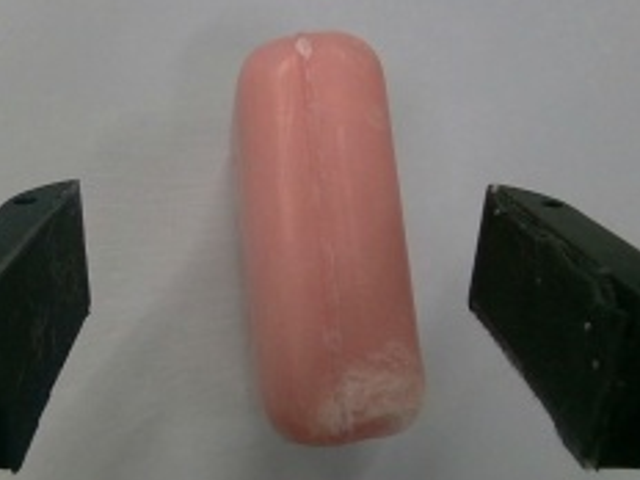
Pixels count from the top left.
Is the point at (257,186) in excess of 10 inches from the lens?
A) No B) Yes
A) No
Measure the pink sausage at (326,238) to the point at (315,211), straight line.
0.2 inches
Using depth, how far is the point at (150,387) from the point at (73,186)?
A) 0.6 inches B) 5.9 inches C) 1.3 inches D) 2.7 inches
D) 2.7 inches
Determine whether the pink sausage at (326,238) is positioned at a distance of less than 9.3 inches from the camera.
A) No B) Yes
B) Yes
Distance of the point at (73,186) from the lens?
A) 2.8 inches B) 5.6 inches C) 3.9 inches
C) 3.9 inches
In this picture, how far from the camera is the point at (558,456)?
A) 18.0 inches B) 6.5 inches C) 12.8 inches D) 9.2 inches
B) 6.5 inches
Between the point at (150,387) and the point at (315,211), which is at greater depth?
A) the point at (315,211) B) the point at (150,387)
B) the point at (150,387)
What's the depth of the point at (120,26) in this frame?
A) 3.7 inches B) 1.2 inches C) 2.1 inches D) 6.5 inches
D) 6.5 inches
